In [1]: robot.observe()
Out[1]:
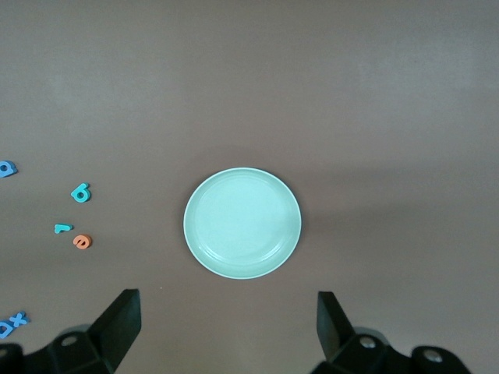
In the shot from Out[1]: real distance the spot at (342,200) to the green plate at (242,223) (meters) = 0.181
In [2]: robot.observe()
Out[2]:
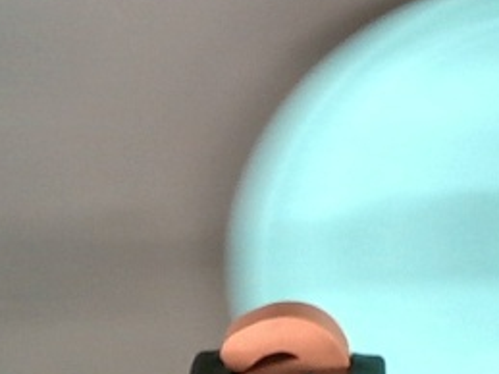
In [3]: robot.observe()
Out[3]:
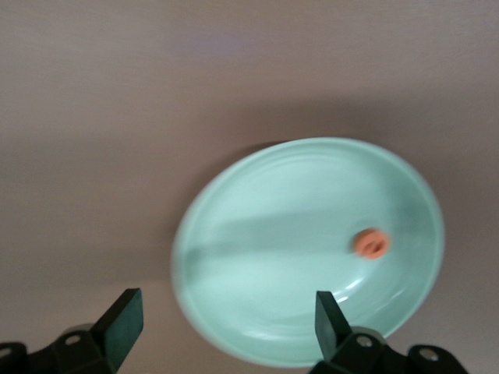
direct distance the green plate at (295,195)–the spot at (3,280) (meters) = 0.244
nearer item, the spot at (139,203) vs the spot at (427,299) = spot at (139,203)
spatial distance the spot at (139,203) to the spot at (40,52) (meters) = 0.115
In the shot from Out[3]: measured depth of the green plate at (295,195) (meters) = 0.225
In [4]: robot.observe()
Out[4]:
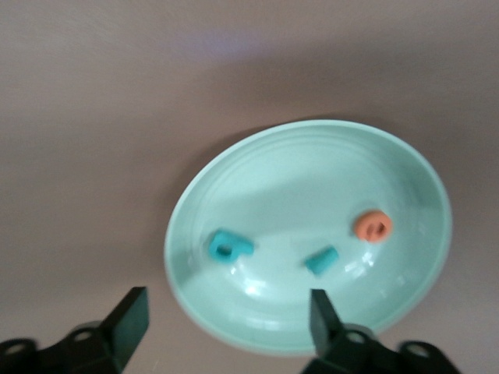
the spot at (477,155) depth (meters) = 0.212
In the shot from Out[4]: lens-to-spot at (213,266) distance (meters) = 0.233
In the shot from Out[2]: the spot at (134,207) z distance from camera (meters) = 0.270
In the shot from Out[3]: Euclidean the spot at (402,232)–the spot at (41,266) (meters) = 0.289
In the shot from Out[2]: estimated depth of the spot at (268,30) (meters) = 0.241
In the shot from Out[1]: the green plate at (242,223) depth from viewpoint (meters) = 0.530
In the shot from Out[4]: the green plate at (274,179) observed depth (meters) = 0.207
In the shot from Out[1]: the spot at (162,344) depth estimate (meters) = 0.580
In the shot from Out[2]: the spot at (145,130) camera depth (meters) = 0.258
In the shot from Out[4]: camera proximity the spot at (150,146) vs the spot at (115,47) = spot at (115,47)
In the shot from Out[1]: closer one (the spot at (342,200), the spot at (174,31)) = spot at (174,31)
